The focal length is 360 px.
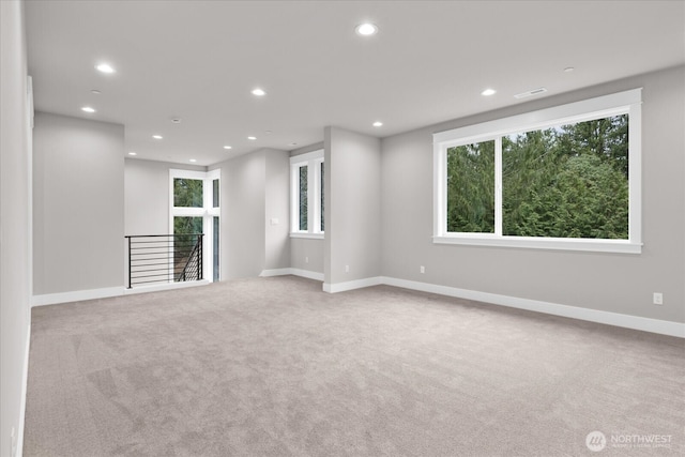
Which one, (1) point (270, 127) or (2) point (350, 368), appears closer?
(2) point (350, 368)

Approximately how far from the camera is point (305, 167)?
302 inches

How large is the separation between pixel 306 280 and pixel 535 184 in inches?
164

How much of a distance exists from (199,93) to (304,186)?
3.59 m

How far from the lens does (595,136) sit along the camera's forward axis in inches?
166

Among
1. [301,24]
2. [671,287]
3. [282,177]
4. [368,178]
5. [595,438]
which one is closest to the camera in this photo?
[595,438]

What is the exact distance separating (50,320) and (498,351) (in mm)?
4783

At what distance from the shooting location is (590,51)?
3.22m

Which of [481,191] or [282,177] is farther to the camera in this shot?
[282,177]

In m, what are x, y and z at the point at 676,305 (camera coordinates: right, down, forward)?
(3.28, 0.76, 3.55)

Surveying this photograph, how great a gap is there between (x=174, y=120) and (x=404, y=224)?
393 centimetres

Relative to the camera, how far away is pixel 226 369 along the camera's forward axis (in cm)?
280

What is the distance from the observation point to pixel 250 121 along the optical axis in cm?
550

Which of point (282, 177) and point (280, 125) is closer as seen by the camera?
point (280, 125)

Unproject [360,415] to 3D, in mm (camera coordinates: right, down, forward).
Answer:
(104, 1108, 2145)

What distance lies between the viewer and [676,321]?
3553 millimetres

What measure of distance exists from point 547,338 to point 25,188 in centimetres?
478

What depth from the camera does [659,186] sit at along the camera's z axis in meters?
3.64

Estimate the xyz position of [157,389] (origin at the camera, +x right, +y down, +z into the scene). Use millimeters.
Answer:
(-1262, 1098, 2479)

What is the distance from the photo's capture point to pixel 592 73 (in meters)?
3.69

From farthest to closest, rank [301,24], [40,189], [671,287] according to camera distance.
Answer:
[40,189], [671,287], [301,24]

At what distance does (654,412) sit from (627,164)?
284 cm

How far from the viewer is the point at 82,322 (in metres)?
4.05
